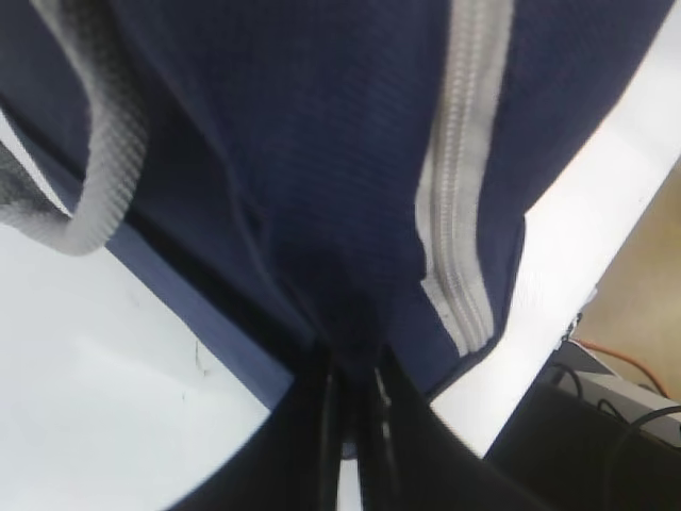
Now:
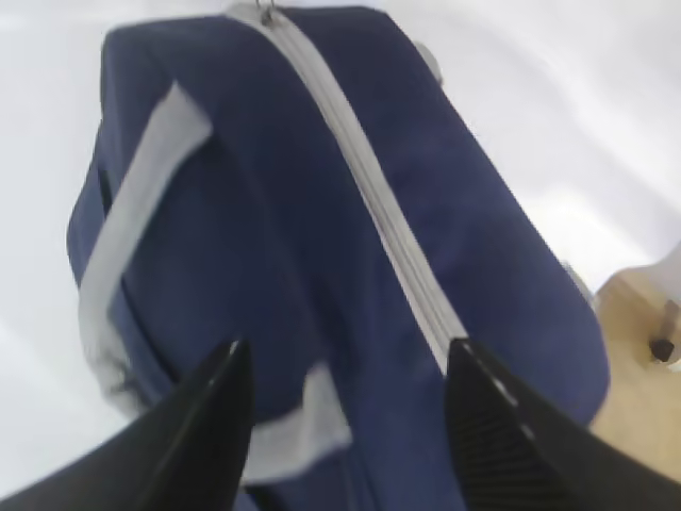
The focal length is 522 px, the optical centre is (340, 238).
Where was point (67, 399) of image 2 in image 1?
[87, 394]
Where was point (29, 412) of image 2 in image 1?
[47, 416]
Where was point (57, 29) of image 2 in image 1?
out of view
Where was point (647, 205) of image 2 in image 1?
out of view
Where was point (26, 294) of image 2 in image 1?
[16, 284]
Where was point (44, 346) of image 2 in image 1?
[48, 339]
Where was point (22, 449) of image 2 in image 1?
[48, 459]
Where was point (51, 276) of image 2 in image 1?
[40, 258]
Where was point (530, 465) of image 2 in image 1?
on the gripper
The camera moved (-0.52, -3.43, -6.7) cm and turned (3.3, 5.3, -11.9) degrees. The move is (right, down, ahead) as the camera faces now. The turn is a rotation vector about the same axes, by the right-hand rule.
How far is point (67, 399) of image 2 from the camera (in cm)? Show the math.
In image 1: (87, 394)
Lens distortion: small
Corrected for the turn = (87, 394) rotated by (-3.3, -5.3, 11.9) degrees = (-13, 371)
Shift in x = -13 − 67 = -80 px
Pixels from centre = -13 − 340 = -353 px
Depth = (focal length × move right − pixels from centre × move ahead) ÷ shift = (522 × (-0.52) − (-353) × (-6.7)) ÷ (-80) = (-271.44 − 2365.1) ÷ (-80) = -2636.54 ÷ (-80) = 33.0 cm
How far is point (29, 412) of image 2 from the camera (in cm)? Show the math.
In image 1: (47, 416)
Lens distortion: small
Corrected for the turn = (47, 416) rotated by (-3.3, -5.3, 11.9) degrees = (-64, 387)
Shift in x = -64 − 29 = -93 px
Pixels from centre = -64 − 340 = -404 px
Depth = (focal length × move right − pixels from centre × move ahead) ÷ shift = (522 × (-0.52) − (-404) × (-6.7)) ÷ (-93) = (-271.44 − 2706.8) ÷ (-93) = -2978.24 ÷ (-93) = 32.0 cm
